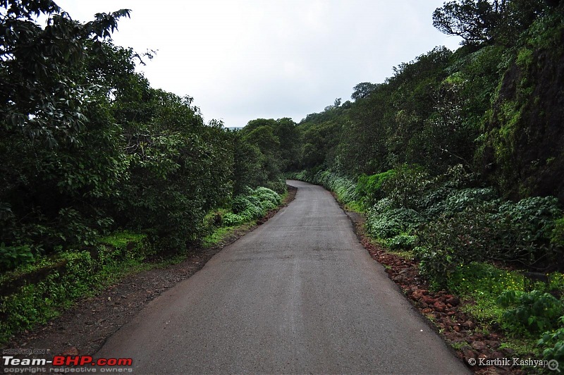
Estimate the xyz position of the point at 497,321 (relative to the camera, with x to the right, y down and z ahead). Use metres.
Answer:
(2.92, 1.82, 4.34)

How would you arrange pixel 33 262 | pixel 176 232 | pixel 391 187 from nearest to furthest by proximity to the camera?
pixel 33 262
pixel 176 232
pixel 391 187

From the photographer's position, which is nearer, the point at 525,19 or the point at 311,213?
the point at 525,19

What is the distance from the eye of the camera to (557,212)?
6285mm

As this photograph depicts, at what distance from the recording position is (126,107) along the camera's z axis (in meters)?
9.27

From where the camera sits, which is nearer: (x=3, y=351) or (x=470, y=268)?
(x=3, y=351)

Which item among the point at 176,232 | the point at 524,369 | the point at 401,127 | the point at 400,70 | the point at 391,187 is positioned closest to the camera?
the point at 524,369

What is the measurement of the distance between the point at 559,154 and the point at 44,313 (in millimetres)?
10257

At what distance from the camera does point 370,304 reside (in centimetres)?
531

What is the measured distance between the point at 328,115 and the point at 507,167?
65.2 meters

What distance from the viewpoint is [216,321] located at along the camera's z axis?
188 inches

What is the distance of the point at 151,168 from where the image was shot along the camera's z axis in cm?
762

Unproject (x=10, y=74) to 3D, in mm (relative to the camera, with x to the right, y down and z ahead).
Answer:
(-3740, -1561, 4414)

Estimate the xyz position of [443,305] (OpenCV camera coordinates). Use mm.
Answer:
(2557, 1874, 5078)

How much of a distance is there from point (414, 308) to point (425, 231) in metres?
2.39

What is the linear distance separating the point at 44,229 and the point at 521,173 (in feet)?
34.2

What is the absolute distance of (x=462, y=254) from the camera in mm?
5934

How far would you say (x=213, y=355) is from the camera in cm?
383

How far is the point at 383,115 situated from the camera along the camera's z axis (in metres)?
24.1

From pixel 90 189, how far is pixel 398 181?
449 inches

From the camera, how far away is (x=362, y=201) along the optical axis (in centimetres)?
2009

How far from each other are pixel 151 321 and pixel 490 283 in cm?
569

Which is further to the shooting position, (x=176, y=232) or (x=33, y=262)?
(x=176, y=232)
